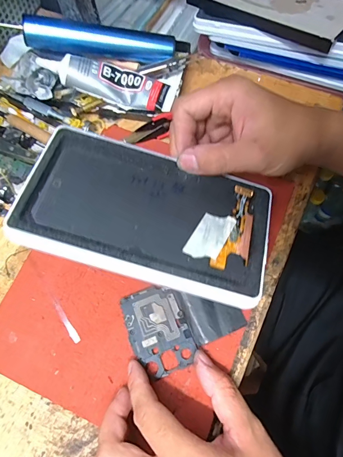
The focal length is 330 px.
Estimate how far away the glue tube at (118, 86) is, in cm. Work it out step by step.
Opposite edges: (36, 62), (181, 82)
Real size ≈ 15.1 cm
Size in pixels = √((181 - 36)² + (82 - 62)²) = 146 px
Depth = focal length · real size / size in pixels = 330 · 15.1 / 146 = 34.1 cm
